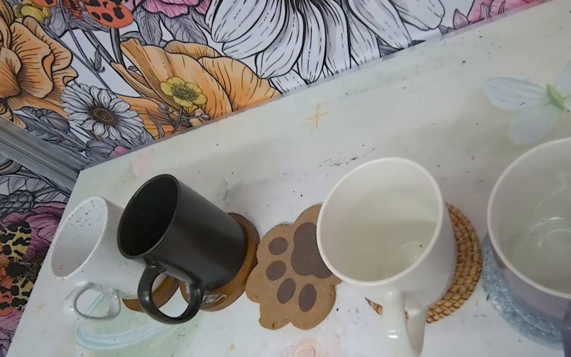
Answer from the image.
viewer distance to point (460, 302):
10.0 in.
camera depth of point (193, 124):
25.5 in.
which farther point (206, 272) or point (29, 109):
Point (29, 109).
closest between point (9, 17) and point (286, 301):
Point (286, 301).
